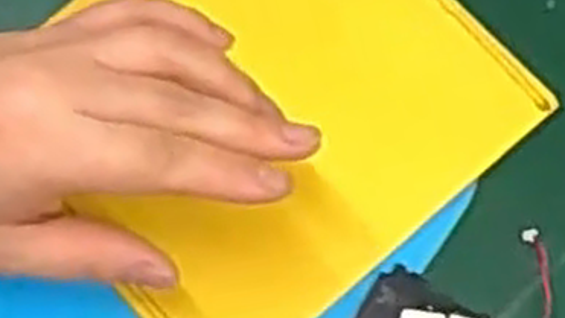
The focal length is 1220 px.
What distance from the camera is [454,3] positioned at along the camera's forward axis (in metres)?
0.474

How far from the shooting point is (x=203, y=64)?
0.407m

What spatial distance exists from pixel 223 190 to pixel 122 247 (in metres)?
0.043

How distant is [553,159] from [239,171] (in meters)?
0.137

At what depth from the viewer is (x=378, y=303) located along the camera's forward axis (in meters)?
0.435

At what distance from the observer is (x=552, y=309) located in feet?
1.435

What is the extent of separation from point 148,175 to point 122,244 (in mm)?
33

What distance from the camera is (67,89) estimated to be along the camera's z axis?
1.249ft

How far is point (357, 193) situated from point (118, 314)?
97mm

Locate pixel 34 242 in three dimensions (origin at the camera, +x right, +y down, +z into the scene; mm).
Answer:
(-81, 27, 396)

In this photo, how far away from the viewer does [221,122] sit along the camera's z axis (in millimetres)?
395

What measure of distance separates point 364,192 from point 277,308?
54 millimetres

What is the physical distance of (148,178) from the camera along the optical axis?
1.238ft

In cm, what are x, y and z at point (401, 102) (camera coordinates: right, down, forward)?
(4.4, -2.1, 45.7)

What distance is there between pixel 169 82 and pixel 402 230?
10.5 centimetres

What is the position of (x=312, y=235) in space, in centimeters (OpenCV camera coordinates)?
(1.1, 2.8, 43.9)

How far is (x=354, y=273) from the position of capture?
0.437 meters

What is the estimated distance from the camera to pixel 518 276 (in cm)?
44.1
